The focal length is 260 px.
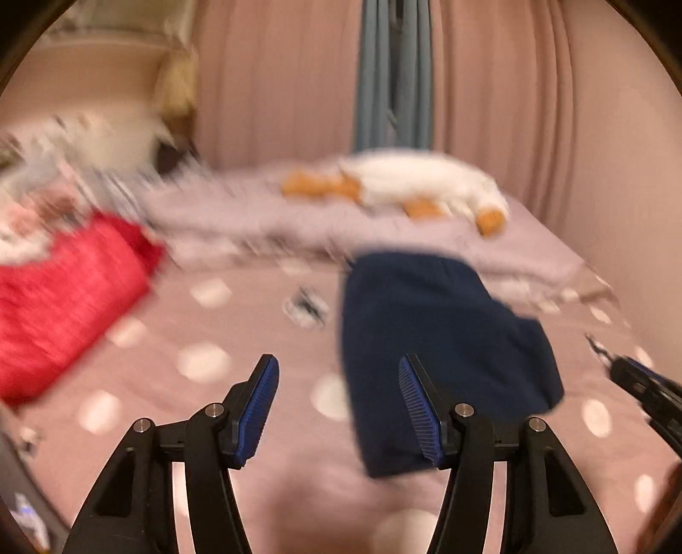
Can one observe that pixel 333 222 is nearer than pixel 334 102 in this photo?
Yes

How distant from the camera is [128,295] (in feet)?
1.072

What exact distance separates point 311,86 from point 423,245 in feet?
3.714

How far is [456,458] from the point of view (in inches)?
2.26

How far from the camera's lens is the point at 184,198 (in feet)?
2.393

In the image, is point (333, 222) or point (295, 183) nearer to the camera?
point (333, 222)

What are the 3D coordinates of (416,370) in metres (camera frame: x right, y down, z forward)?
(0.029, 0.029, 0.093)

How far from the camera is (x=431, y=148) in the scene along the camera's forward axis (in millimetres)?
1087

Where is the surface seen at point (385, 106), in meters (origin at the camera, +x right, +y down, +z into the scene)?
(0.222, -0.909, 1.039)

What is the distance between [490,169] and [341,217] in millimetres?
1031

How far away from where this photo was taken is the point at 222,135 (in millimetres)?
1227

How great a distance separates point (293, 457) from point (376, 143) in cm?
131.7

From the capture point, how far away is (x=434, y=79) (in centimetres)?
88.5

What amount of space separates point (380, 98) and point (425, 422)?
1364 millimetres

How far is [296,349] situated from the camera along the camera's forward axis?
0.294 meters

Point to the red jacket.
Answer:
(63,307)

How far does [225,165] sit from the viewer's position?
1329mm

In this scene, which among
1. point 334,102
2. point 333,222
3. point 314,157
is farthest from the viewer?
point 314,157
